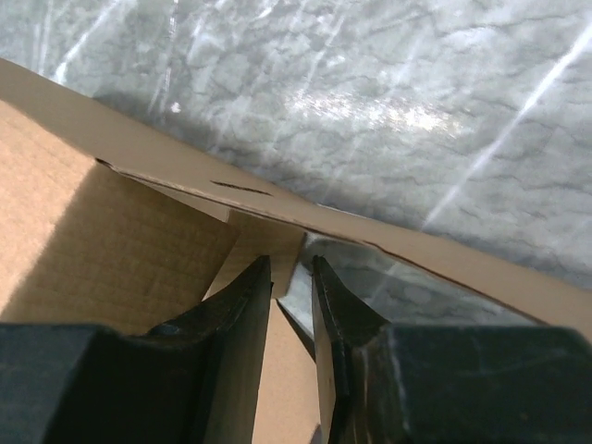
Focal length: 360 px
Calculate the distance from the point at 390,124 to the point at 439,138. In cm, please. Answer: approx. 2 cm
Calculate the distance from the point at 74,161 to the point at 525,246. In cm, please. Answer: approx. 13 cm
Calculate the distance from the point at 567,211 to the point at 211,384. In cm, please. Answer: approx. 11 cm
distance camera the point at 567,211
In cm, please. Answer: approx. 11 cm
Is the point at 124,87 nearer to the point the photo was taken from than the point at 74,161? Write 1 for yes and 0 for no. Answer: 0
